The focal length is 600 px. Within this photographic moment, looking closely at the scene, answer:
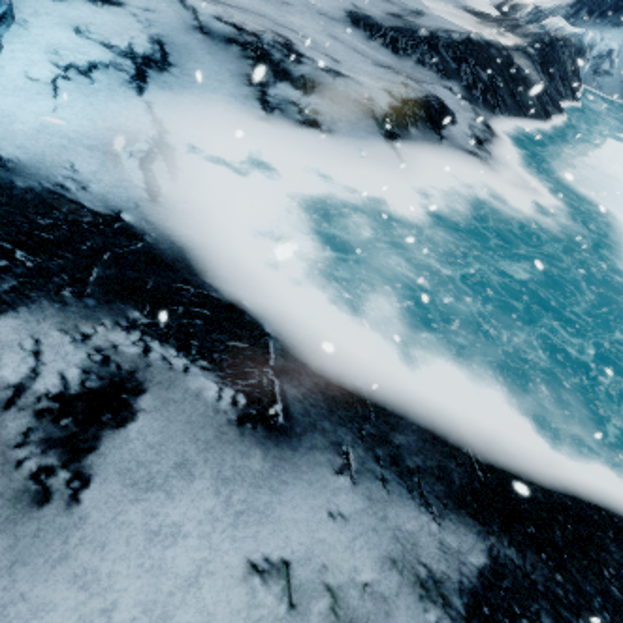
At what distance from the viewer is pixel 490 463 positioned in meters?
4.51

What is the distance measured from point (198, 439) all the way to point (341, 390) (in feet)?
4.46

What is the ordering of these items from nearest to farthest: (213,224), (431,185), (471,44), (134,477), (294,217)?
(134,477) → (213,224) → (294,217) → (431,185) → (471,44)

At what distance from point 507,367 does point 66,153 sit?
4.54 m

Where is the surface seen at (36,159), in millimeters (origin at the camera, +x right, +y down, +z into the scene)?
(-2220, -1258, 4834)

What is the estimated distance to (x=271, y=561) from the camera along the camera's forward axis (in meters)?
3.08

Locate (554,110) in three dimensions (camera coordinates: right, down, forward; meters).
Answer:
(6.12, -5.08, 14.30)

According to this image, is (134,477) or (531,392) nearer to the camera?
(134,477)

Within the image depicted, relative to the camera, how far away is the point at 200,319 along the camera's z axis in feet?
13.7

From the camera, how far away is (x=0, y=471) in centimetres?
276

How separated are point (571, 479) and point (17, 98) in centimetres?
581

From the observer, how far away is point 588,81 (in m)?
19.8

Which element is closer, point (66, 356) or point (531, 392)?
point (66, 356)

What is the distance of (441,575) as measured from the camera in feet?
11.2

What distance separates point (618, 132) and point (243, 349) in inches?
677

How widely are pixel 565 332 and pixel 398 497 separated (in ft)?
13.7

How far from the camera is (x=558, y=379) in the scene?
6.20 metres

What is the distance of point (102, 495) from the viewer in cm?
293

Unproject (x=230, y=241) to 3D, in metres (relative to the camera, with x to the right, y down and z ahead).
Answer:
(-0.72, -0.66, 5.43)

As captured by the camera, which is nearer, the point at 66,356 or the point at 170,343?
the point at 66,356

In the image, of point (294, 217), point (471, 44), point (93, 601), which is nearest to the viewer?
point (93, 601)

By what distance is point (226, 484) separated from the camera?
3248mm

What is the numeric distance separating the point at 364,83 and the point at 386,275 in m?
4.38
